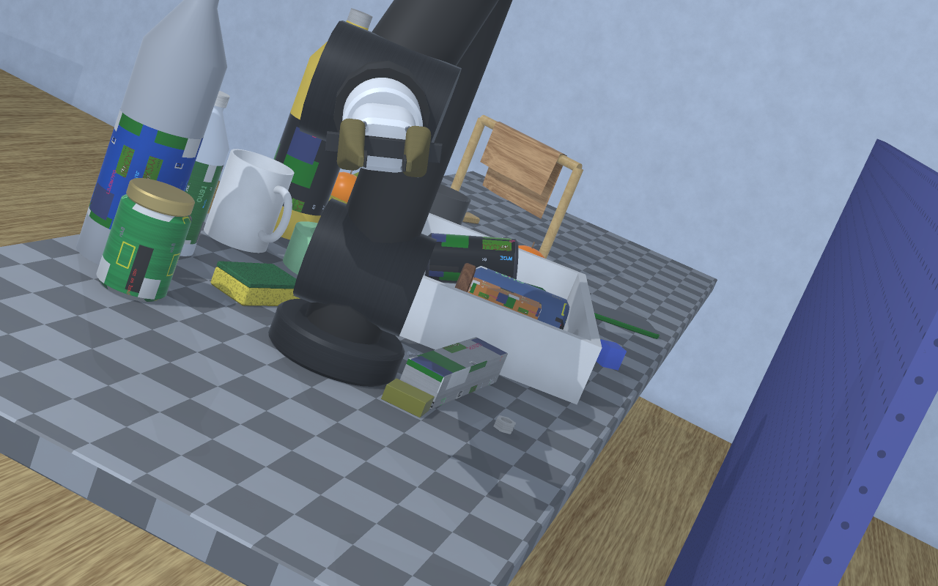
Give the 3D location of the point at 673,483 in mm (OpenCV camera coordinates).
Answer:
(572, 535, 3519)

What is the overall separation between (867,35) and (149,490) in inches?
135.00

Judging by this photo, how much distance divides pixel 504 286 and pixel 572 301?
0.656 ft

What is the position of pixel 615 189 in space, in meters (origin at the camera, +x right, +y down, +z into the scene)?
(0.490, -0.348, 4.211)

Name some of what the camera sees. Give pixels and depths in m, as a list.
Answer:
- jar [146,240]: 1.215 m
- block [407,398]: 1.233 m

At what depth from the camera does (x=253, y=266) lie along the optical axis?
55.01 inches

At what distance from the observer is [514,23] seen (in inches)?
169.55

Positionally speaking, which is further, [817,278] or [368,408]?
[817,278]

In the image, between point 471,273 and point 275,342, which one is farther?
point 471,273

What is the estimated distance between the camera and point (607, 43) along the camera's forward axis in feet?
13.718

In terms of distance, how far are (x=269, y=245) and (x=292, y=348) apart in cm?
39.6

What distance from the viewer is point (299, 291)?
125.1 cm

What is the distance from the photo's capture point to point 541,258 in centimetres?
180.9

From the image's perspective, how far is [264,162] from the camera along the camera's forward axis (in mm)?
1593

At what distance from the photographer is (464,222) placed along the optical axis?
2.249 meters

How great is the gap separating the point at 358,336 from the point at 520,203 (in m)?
0.917

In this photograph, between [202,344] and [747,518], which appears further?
[747,518]

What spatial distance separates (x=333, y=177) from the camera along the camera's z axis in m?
1.681
